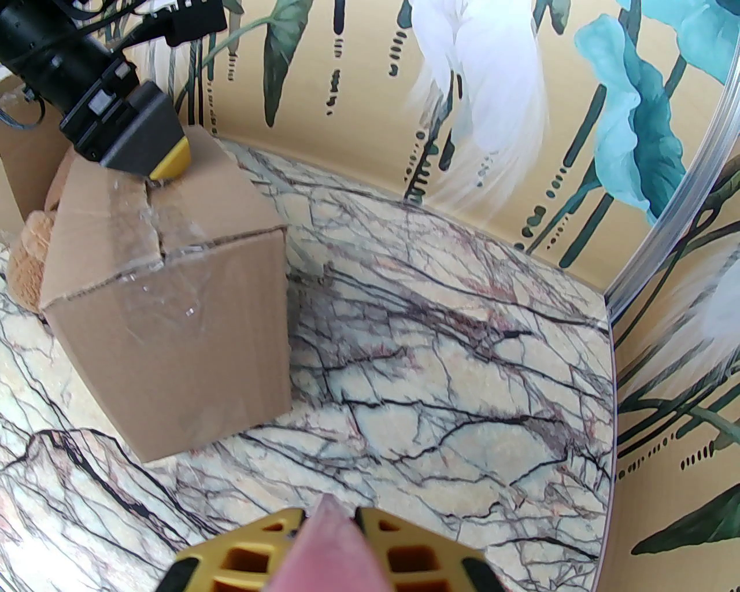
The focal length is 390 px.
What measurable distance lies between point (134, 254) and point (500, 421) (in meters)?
0.36

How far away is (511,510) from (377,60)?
0.58 meters

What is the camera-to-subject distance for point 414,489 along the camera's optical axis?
30.9cm

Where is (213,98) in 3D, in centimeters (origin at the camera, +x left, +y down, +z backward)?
(21.7, -36.5, -61.0)

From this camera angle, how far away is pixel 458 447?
340mm

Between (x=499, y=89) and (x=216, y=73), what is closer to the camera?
(x=499, y=89)

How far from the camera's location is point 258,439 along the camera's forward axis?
320mm

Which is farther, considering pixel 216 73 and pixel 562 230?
pixel 216 73

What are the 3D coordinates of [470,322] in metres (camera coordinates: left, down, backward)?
(-0.164, 0.027, -0.444)

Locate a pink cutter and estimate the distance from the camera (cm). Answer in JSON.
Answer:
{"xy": [330, 544], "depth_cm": 6.5}

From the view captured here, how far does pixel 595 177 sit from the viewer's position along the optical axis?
44.6 cm

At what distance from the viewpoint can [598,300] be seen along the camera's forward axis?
20.37 inches

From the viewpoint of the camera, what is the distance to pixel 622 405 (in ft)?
1.42

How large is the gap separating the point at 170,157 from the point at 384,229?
1.159ft

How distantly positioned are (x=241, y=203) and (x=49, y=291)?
0.12 meters

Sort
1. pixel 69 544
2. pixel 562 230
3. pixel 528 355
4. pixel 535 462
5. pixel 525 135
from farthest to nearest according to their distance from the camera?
pixel 562 230 → pixel 525 135 → pixel 528 355 → pixel 535 462 → pixel 69 544

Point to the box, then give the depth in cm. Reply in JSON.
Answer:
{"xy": [167, 324], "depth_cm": 20.1}

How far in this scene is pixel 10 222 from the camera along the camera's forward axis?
1.167 ft

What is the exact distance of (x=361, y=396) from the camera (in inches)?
14.29
